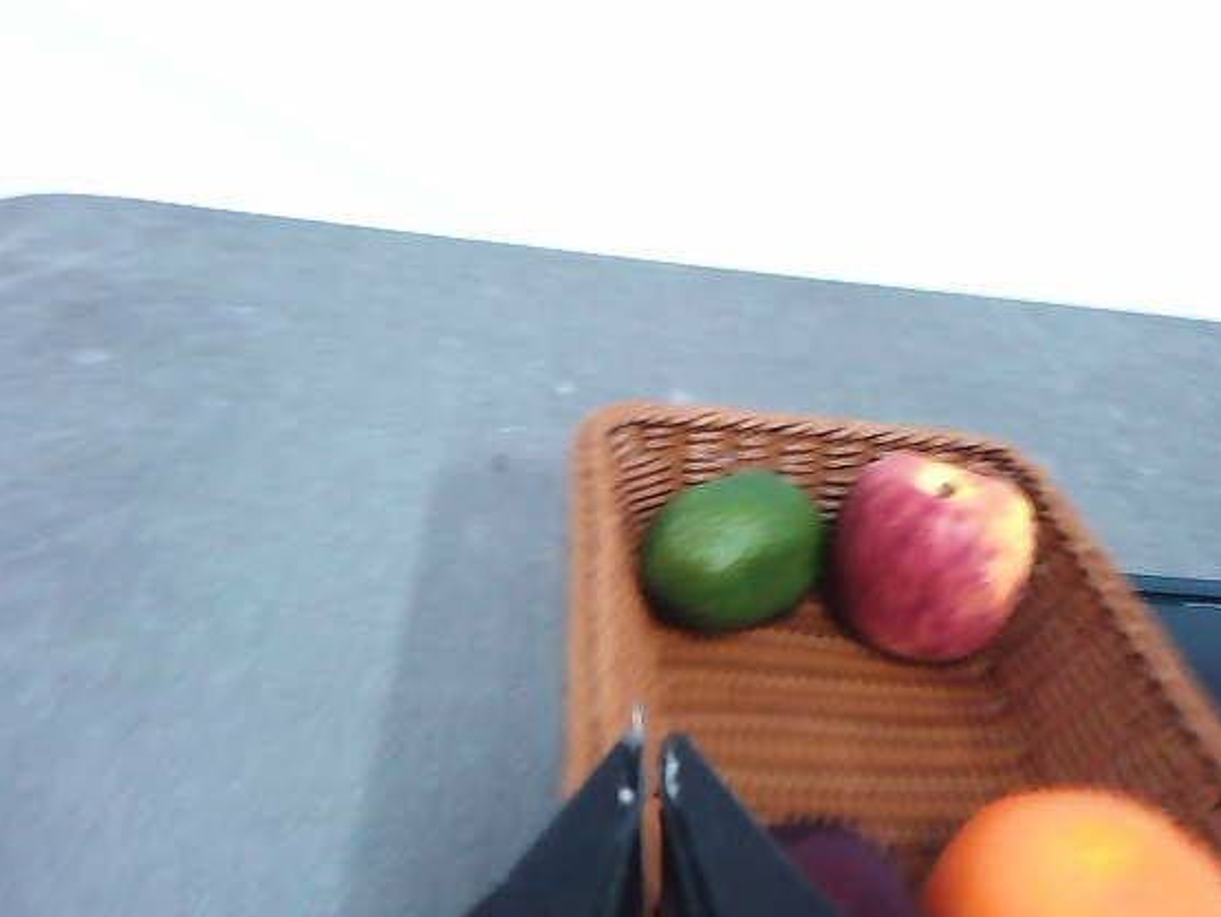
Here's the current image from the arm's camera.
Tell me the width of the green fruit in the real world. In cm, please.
6.9
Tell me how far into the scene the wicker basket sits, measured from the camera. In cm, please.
35.9
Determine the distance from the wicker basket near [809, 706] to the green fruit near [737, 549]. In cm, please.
6.3
